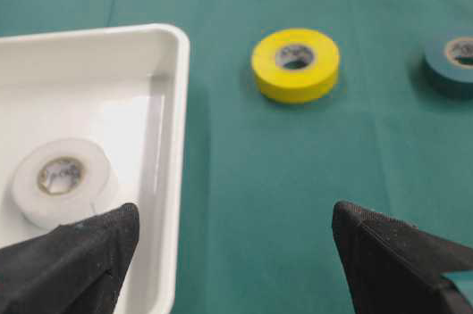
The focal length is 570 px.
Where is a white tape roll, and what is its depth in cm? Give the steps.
Pixel: (64, 184)
Opposite edges: (13, 199), (110, 165)
Size in the image = sqrt((110 - 13)**2 + (199 - 165)**2) = 103 px
Actual size ~ 7.8 cm
Depth = focal length * actual size / size in the image = 570 * 7.8 / 103 = 43.2 cm
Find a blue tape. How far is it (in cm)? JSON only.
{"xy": [468, 63], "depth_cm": 49.8}
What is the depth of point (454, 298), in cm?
9.2
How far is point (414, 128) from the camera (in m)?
0.46
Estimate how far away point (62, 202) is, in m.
0.43
